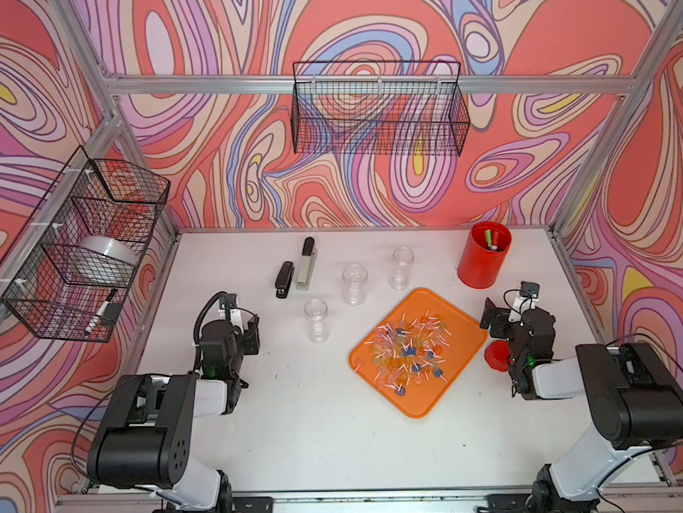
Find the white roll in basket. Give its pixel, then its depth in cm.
(95, 258), 71.1 cm
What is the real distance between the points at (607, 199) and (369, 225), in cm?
63.8
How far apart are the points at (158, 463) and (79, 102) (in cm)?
77.6
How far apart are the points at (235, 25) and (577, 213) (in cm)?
102.5
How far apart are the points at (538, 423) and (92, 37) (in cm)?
123.7
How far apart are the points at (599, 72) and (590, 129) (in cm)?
14.6
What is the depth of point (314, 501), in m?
0.781
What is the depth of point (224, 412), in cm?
68.4
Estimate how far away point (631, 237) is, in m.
0.944
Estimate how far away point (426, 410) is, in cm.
88.0
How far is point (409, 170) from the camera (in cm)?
111.9
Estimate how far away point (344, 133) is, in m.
1.028
